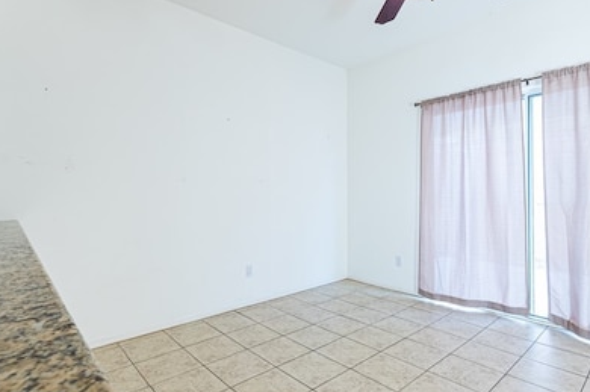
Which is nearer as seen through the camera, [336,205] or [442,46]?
[442,46]

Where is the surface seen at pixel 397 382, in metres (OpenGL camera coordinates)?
(0.62, -1.13, -2.01)

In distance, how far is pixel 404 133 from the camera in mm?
3679

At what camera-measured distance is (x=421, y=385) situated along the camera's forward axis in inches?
77.6

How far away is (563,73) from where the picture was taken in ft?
8.47

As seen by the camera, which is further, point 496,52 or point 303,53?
point 303,53

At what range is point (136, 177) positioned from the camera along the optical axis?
2646mm

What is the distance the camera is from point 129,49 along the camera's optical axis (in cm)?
260

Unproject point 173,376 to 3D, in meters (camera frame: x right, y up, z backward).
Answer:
(-0.77, -1.13, -2.09)

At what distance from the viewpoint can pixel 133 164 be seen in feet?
8.63

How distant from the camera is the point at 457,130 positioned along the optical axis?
3202 mm

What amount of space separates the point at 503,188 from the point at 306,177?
76.7 inches

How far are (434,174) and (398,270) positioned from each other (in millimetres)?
1139

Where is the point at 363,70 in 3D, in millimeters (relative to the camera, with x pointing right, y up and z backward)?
(842, 1540, -4087)

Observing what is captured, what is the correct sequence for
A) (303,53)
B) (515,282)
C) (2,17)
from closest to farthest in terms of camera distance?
(2,17)
(515,282)
(303,53)

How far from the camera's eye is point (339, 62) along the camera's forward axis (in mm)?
4052

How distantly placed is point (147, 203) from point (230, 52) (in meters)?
1.63

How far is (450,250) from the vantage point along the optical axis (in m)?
3.29

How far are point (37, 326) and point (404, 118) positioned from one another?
3694mm

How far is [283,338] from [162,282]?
1.10 meters

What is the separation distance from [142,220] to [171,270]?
49cm

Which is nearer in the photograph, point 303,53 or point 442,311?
point 442,311

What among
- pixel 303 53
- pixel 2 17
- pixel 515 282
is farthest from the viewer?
pixel 303 53
